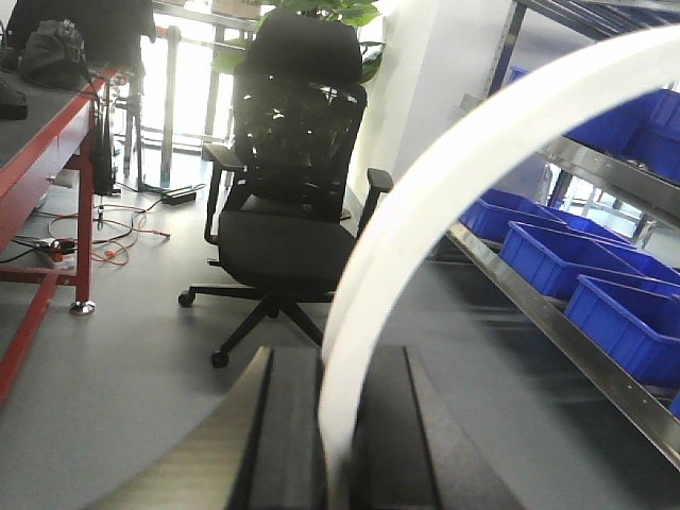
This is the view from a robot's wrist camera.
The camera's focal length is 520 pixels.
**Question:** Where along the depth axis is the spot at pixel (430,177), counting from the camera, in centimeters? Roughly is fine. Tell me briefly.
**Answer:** The depth of the spot at pixel (430,177) is 8 centimeters.

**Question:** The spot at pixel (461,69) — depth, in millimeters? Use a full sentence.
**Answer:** From the viewpoint of this photo, the spot at pixel (461,69) is 2413 millimeters away.

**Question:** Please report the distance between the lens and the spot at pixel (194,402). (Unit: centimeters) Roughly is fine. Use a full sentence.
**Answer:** From the viewpoint of this photo, the spot at pixel (194,402) is 156 centimeters away.

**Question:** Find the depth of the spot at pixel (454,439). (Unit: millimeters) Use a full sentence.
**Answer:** Along the camera's viewing axis, the spot at pixel (454,439) is 80 millimeters out.

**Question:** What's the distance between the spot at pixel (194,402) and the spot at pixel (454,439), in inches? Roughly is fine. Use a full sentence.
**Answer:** A string stretched from the spot at pixel (194,402) to the spot at pixel (454,439) would measure 63 inches.

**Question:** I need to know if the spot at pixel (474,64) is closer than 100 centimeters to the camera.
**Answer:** no

